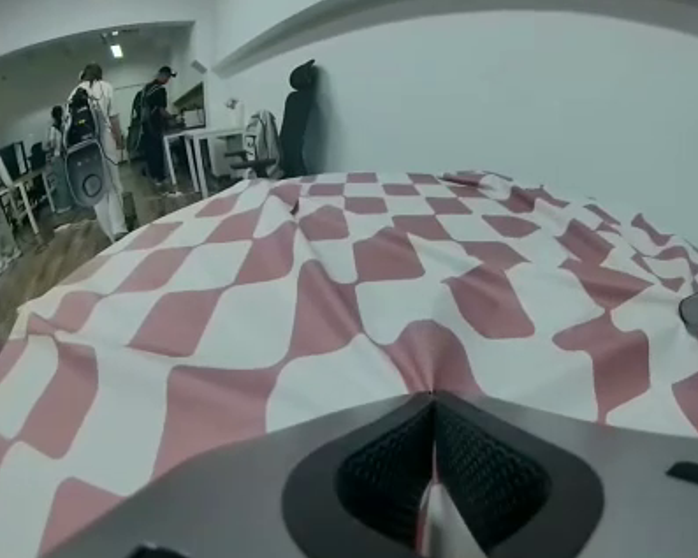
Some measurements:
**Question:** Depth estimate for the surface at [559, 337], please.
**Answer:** 15.8 centimetres

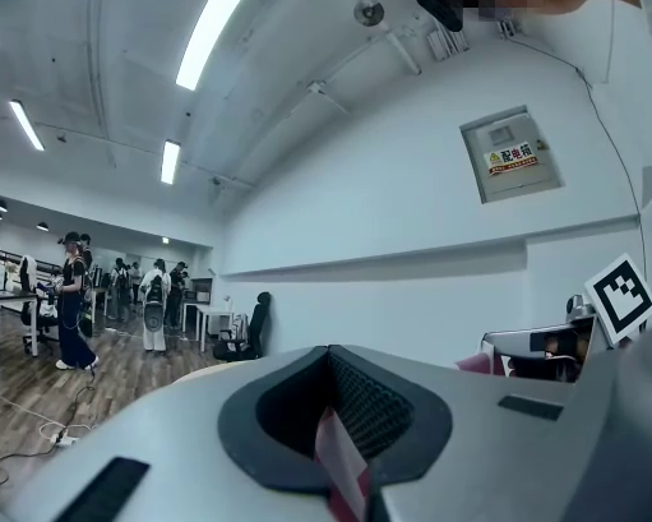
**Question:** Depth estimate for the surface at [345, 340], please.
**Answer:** 152.6 centimetres

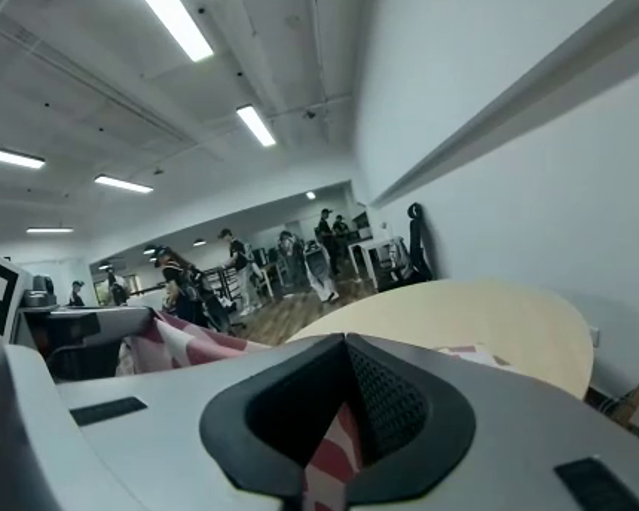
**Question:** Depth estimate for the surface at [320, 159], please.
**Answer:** 455.1 centimetres

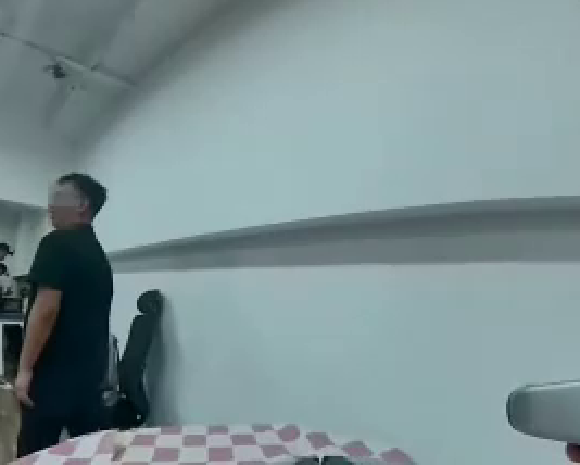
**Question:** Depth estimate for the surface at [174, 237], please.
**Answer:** 186.6 centimetres

